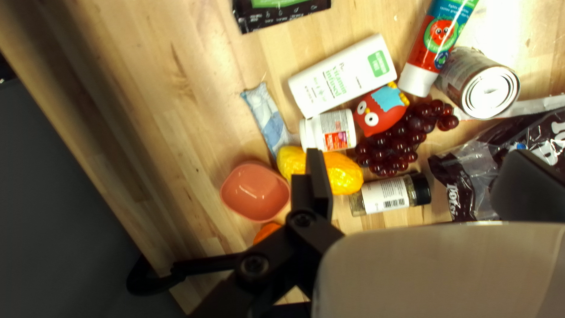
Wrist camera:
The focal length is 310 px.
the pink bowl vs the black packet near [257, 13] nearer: The black packet
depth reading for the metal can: 11.7in
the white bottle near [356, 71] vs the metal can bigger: The white bottle
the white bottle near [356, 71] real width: 2.1in
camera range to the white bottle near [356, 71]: 13.7in
